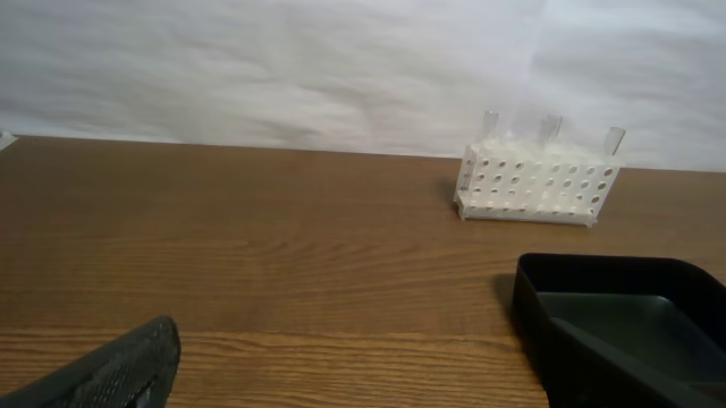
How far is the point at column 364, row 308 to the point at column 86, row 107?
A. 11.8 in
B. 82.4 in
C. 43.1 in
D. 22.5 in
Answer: D
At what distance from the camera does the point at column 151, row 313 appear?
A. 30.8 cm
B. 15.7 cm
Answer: A
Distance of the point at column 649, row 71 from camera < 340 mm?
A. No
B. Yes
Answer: A
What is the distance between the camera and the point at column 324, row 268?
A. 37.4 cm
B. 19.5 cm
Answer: A
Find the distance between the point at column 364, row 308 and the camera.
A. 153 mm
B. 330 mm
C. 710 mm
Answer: B
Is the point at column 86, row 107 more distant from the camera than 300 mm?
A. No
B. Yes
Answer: B
